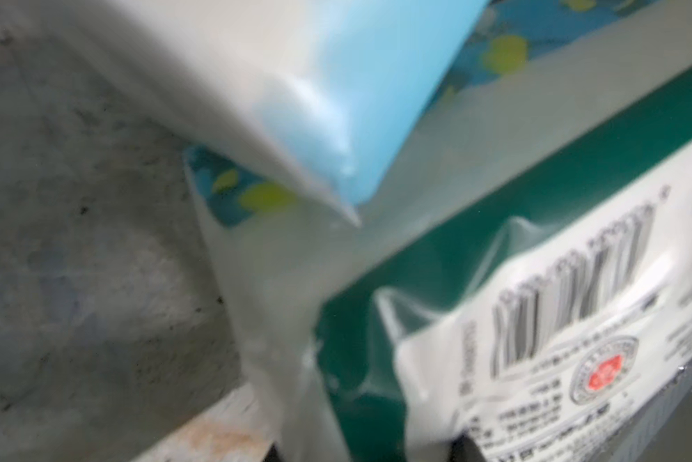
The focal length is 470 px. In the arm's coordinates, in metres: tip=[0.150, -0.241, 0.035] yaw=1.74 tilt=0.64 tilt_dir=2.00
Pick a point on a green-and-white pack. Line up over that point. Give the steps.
Green-and-white pack: at (580, 211)
Going straight down, the gripper lands at: (366, 452)
Error right in the image ≈ 0.025 m
Error up in the image ≈ 0.051 m
Image right, in the arm's axes = (cos(yaw), sin(yaw)) = (cos(1.74), sin(1.74)) = (-0.168, 0.986)
Image up, in the arm's axes = (-sin(yaw), cos(yaw)) = (-0.986, -0.168)
Move = error right * image right + error up * image up = 0.025 * (-0.168, 0.986) + 0.051 * (-0.986, -0.168) = (-0.054, 0.016) m
Goal = tip + move = (0.150, -0.241) + (-0.054, 0.016) = (0.096, -0.225) m
Length of the move = sqrt((-0.054)^2 + 0.016^2) = 0.056 m
Lined up before the move (within 0.02 m)? 0.056 >= 0.02, so no
